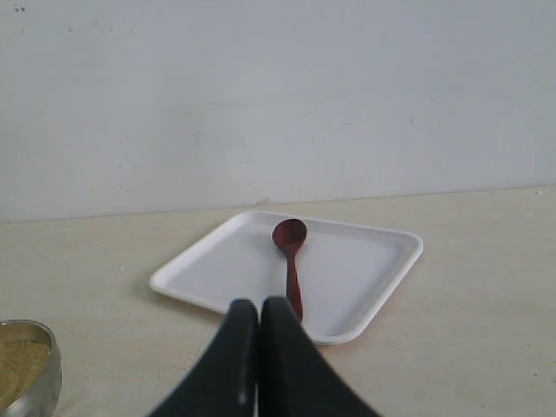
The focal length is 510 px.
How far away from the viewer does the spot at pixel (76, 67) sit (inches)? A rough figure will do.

27

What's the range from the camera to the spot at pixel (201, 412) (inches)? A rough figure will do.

3

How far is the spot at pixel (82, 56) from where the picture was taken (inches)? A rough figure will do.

26

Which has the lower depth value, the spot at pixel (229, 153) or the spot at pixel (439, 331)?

spot at pixel (439, 331)

